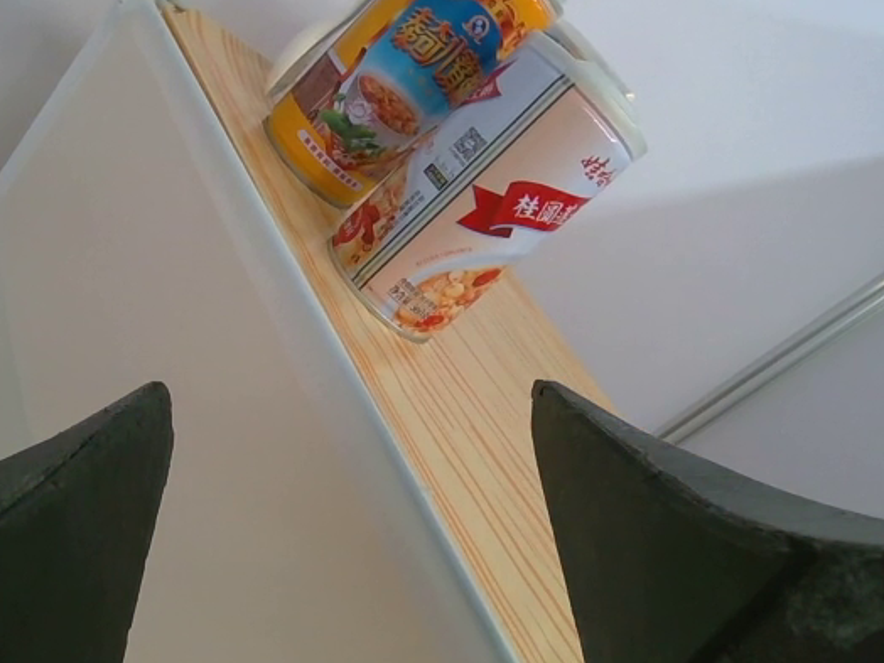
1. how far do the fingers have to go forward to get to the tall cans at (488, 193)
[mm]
Still 113 mm.
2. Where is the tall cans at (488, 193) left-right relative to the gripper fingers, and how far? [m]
0.051 m right, more or less.
